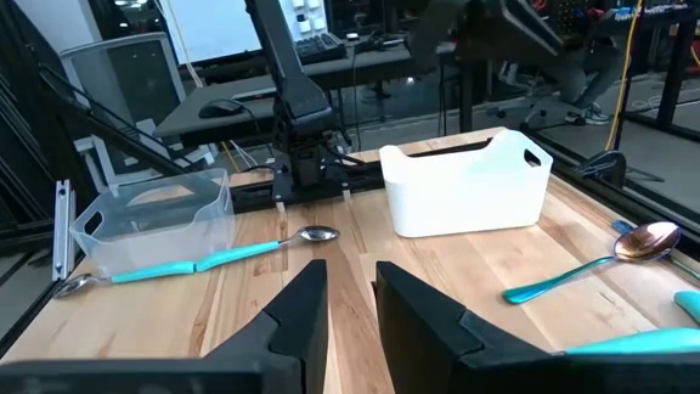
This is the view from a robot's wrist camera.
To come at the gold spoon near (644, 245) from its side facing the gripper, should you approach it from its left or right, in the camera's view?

left

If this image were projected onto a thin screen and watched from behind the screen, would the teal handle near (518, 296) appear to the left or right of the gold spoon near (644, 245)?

right

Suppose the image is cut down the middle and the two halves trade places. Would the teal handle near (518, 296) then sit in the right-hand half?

no

